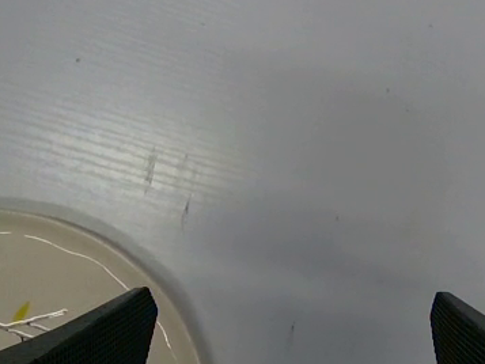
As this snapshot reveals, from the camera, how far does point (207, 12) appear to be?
294 millimetres

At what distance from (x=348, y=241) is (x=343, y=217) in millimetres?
14

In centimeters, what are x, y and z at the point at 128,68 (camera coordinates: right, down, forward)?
(-5.8, -5.8, 29.1)

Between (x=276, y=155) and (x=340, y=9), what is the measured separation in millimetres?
87

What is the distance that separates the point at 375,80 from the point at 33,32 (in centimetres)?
17.9

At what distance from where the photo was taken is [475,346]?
0.343 ft

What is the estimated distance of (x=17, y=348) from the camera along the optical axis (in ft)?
0.34

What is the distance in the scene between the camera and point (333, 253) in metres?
0.29

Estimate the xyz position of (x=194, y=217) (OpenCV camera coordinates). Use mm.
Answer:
(-25, 20, 288)

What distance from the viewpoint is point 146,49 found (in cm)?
29.2

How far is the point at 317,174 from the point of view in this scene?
29.2cm

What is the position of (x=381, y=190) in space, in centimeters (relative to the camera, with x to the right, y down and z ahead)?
(7.8, 0.5, 29.2)

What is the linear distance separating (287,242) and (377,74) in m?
0.11

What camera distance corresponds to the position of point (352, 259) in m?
0.29

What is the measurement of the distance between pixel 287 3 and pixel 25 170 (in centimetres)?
16.2

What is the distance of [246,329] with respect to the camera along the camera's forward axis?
0.29 meters

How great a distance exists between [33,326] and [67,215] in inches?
2.36

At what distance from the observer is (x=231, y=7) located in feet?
0.96
